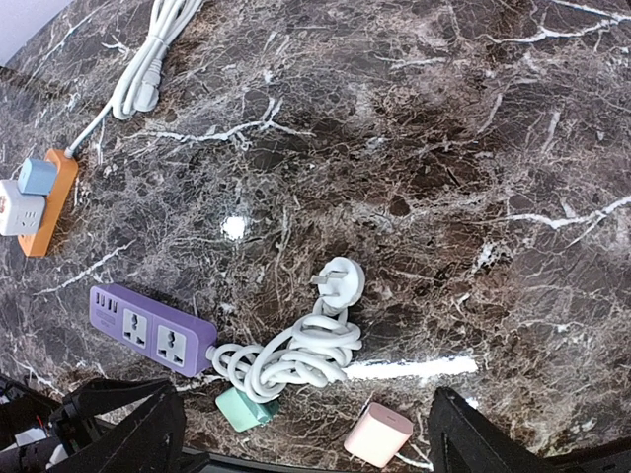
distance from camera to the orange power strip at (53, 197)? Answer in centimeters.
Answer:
The orange power strip at (53, 197) sits about 35.2 centimeters away.
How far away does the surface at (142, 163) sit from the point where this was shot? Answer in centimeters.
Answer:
The surface at (142, 163) sits about 33.0 centimeters away.
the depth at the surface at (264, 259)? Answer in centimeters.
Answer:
Roughly 29.0 centimeters.
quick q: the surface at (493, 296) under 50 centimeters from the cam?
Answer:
yes
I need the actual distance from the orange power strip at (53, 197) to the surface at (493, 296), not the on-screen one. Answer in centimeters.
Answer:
About 50.6 centimeters, straight-line.
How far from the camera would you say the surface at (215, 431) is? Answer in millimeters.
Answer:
About 307 millimeters from the camera.
